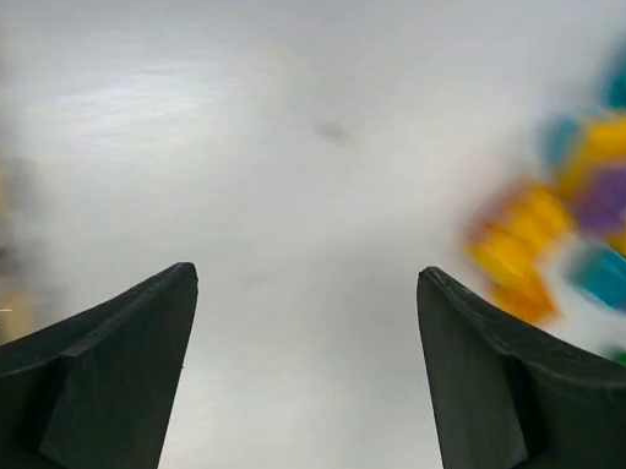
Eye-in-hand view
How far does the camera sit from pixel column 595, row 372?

Its depth is about 68 millimetres.

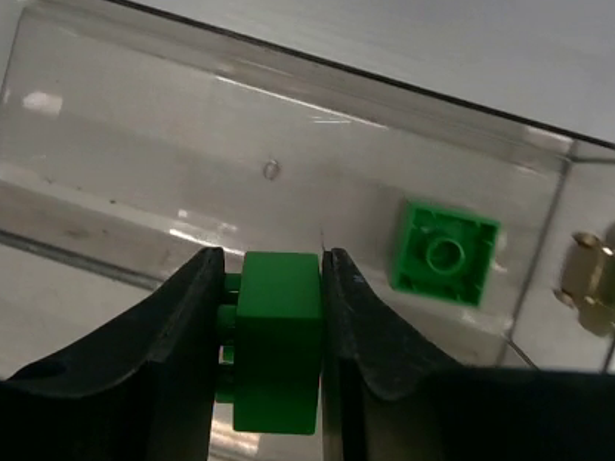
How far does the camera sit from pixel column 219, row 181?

Its depth is about 228 millimetres.

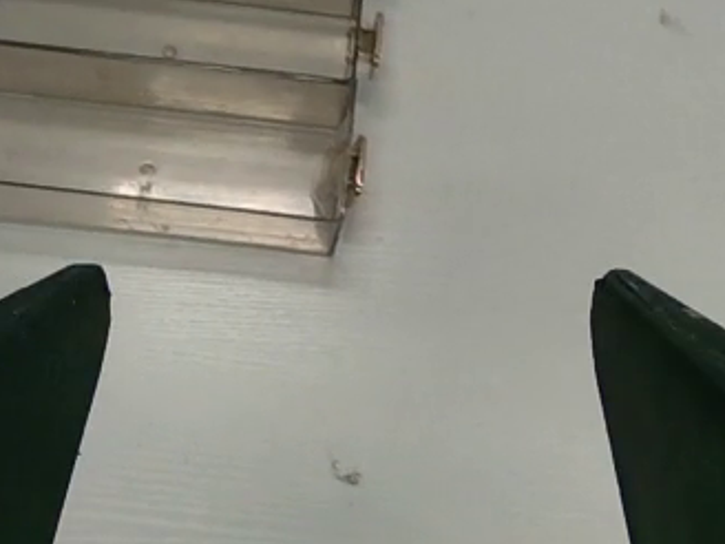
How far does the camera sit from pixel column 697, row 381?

Its depth is about 100 millimetres.

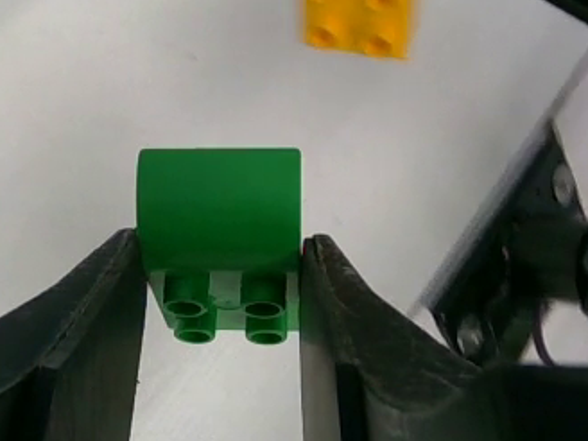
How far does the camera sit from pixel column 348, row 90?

Its depth is about 402 millimetres.

